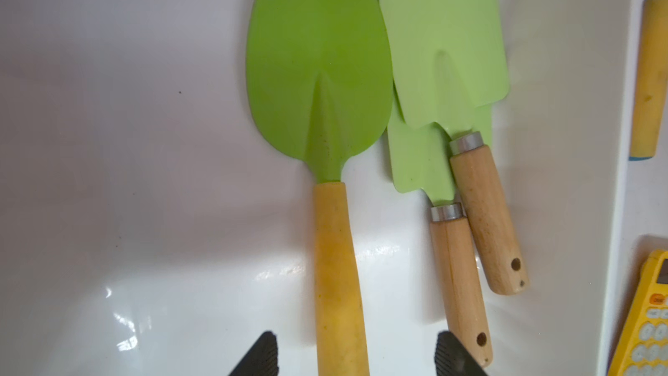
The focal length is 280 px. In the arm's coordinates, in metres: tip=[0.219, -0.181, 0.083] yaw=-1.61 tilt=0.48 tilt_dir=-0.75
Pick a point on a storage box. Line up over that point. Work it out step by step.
Storage box: at (84, 139)
Going straight down, the gripper lands at: (329, 297)
Error right in the picture ~ -0.099 m
Error up in the picture ~ 0.068 m
Picture right, in the arm's axes = (cos(yaw), sin(yaw)) = (cos(-1.61), sin(-1.61)) = (-0.039, -0.999)
Picture up, in the arm's axes = (-sin(yaw), cos(yaw)) = (0.999, -0.039)
Move = error right * picture right + error up * picture up = -0.099 * (-0.039, -0.999) + 0.068 * (0.999, -0.039) = (0.072, 0.096) m
New position = tip + move = (0.219, -0.181) + (0.072, 0.096) = (0.291, -0.085) m
Distance to move = sqrt(0.072**2 + 0.096**2) = 0.120 m
Lined up before the move (within 0.02 m)? 0.120 >= 0.02, so no
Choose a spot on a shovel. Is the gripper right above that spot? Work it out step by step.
Shovel: at (318, 65)
Going straight down, the gripper lands at: (329, 297)
Error right in the picture ~ 0.000 m
Error up in the picture ~ 0.102 m
Picture right, in the arm's axes = (cos(yaw), sin(yaw)) = (cos(-1.61), sin(-1.61)) = (-0.039, -0.999)
Picture up, in the arm's axes = (-sin(yaw), cos(yaw)) = (0.999, -0.039)
Move = error right * picture right + error up * picture up = 0.000 * (-0.039, -0.999) + 0.102 * (0.999, -0.039) = (0.102, -0.004) m
New position = tip + move = (0.219, -0.181) + (0.102, -0.004) = (0.321, -0.185) m
Distance to move = sqrt(0.102**2 + (-0.004)**2) = 0.102 m
Lined up (within 0.02 m)? 0.102 >= 0.02, so no
